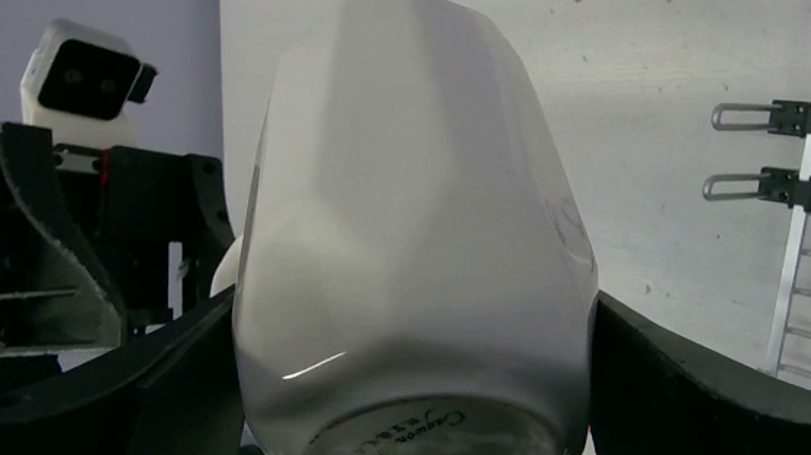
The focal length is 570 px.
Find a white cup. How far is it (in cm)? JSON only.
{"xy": [417, 291], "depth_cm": 8.8}
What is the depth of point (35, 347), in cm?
21.5
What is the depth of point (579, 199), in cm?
46.8
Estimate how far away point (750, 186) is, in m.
0.380
